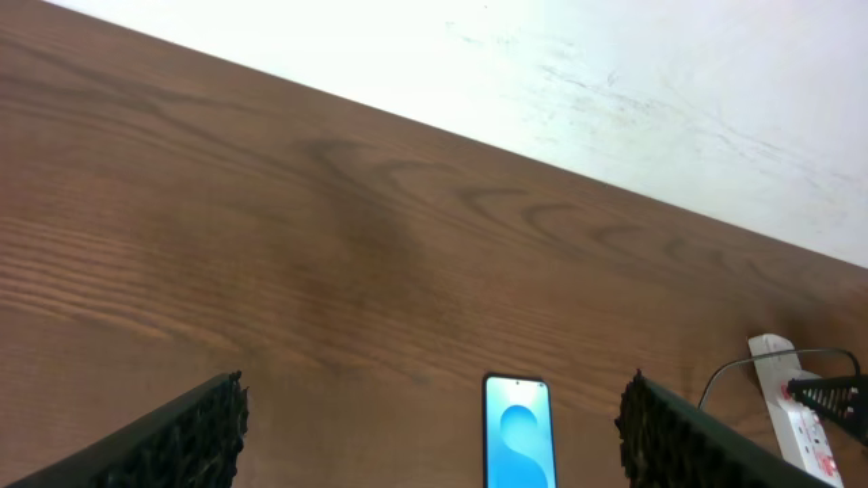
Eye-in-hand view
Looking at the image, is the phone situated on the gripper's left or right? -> Right.
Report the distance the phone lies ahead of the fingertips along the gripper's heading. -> Around 10.7 inches.
